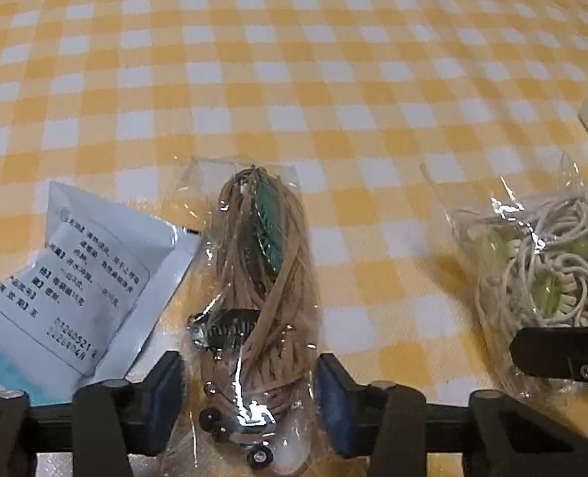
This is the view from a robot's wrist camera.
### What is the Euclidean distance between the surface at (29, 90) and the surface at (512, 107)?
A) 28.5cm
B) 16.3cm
A

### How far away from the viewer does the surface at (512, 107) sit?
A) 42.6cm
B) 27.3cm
B

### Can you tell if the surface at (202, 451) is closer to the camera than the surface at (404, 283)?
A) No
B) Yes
B

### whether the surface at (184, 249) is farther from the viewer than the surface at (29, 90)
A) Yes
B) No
B

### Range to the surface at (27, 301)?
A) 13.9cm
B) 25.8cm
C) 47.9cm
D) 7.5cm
A

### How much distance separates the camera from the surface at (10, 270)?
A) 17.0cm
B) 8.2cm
A

